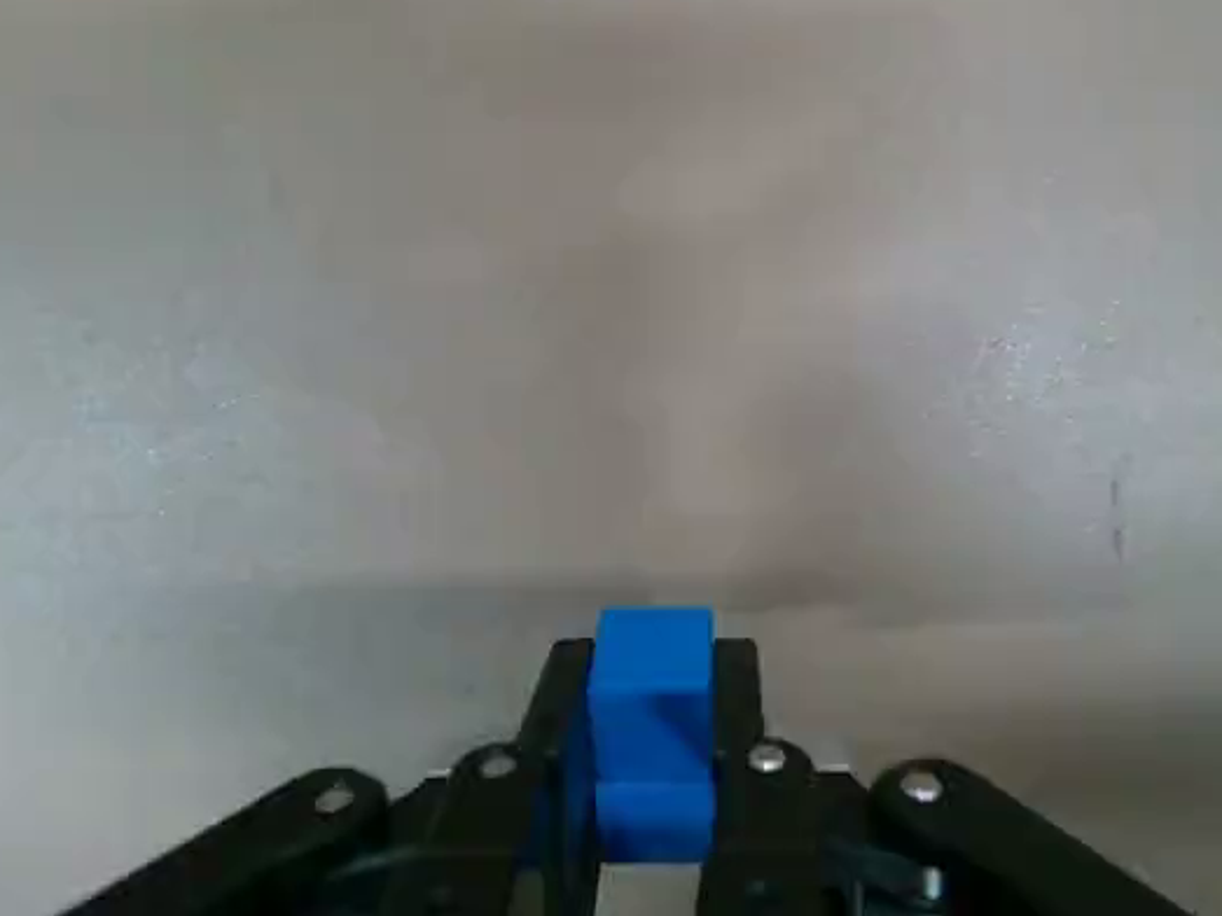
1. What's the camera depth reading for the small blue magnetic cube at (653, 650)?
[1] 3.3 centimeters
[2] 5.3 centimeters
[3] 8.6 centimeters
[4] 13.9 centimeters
[4]
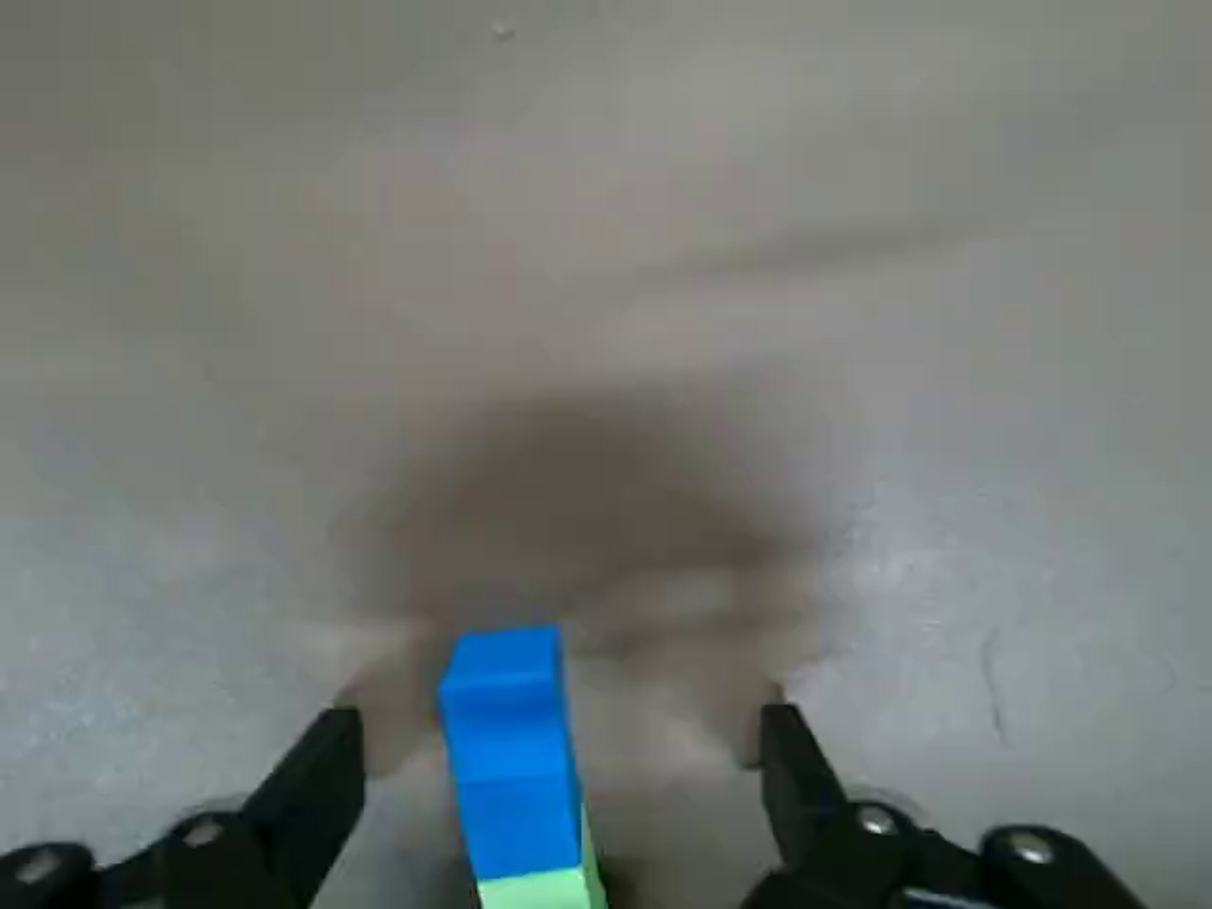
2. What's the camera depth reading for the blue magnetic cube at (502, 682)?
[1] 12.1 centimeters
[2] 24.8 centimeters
[1]
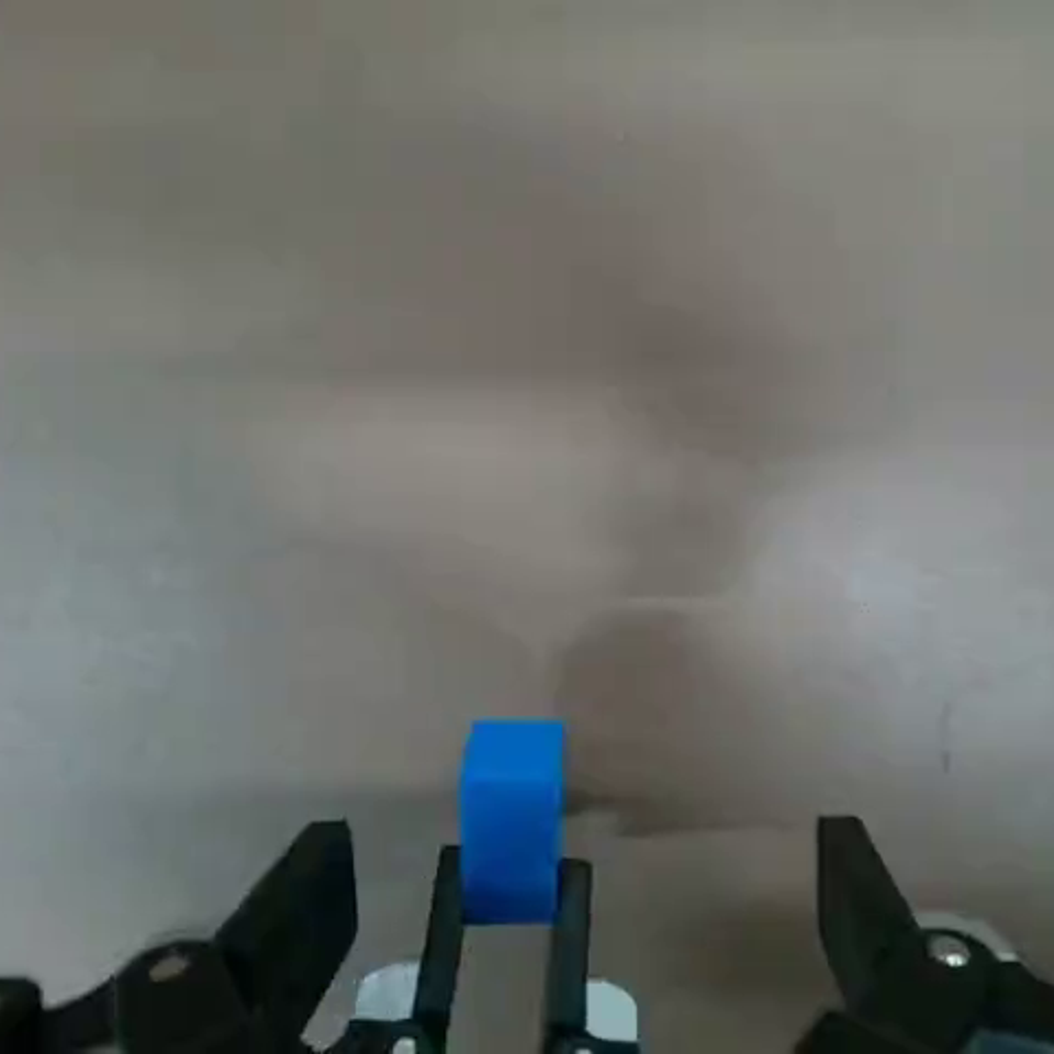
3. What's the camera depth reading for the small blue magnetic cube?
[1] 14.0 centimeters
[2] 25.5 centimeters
[1]
